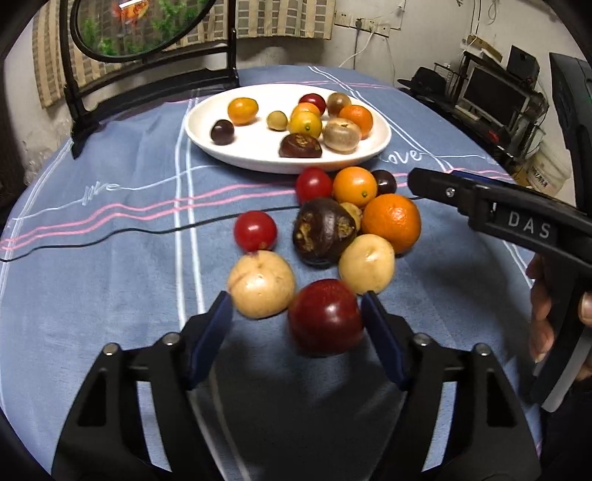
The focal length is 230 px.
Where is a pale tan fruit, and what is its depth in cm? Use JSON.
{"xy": [262, 284], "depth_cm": 11.6}
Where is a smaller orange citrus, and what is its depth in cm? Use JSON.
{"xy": [354, 186], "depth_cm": 16.8}
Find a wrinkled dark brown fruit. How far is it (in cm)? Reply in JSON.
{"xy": [324, 231], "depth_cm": 13.4}
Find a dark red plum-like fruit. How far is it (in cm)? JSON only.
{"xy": [326, 318], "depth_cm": 9.8}
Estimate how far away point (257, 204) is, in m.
0.185
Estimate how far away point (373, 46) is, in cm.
84.1
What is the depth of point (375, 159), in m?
0.240
